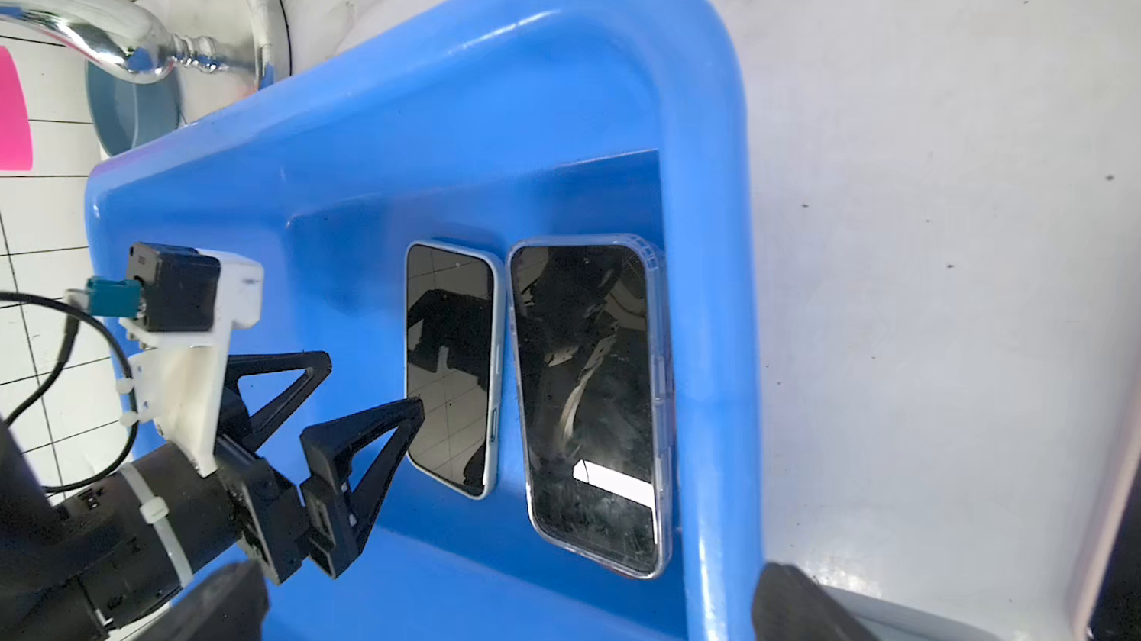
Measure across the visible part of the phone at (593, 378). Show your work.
Real size: about 15.4 cm
Edge pixels: (582, 237), (608, 566)
Apparent size = sqrt((608 - 582)^2 + (566 - 237)^2) = 330 px
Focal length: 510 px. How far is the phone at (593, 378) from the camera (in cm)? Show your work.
Distance = focal length * real size / apparent size = 510 * 15.4 / 330 = 23.8 cm
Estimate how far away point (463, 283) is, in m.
0.300
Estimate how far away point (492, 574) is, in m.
0.338
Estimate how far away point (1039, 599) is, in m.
0.186
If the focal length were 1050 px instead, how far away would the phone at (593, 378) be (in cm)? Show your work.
Distance = focal length * real size / apparent size = 1050 * 15.4 / 330 = 49.0 cm
